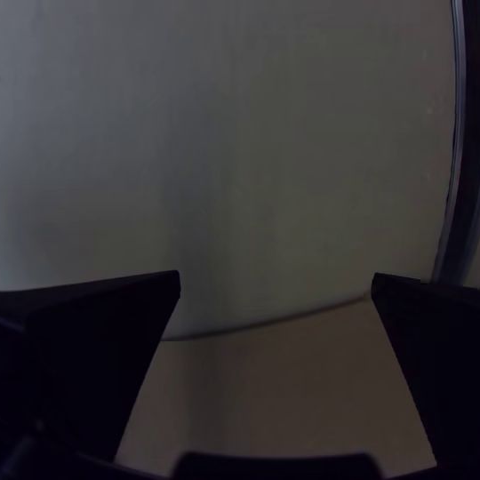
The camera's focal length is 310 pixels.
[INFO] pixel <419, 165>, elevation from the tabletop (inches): 10.1
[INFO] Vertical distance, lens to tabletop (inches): 19.0
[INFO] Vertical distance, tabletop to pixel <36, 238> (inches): 11.1
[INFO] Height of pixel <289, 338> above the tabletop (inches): 0.0
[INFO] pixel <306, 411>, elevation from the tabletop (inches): 0.0
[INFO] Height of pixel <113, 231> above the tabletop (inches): 10.2
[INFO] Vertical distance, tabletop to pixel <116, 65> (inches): 19.2
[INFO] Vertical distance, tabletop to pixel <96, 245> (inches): 9.5
